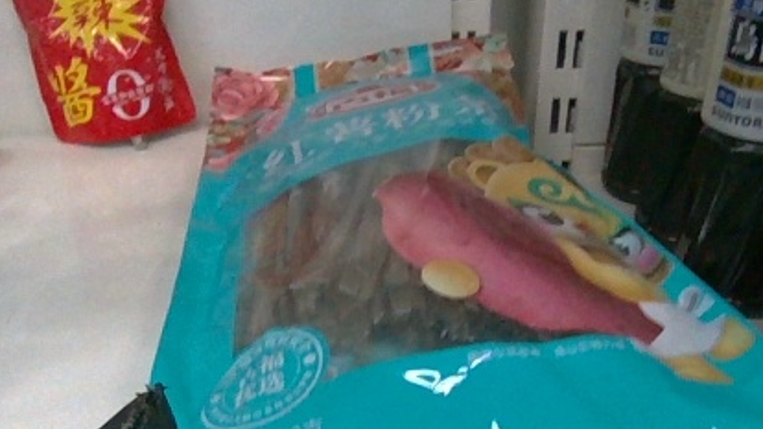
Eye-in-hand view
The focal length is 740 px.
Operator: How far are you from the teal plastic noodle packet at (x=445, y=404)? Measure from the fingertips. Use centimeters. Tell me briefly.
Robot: The gap is 11.8cm.
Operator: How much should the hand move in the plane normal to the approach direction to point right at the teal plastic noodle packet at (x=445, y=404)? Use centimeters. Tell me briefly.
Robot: It's 0.3cm right and 7.6cm down in the gripper's frame.
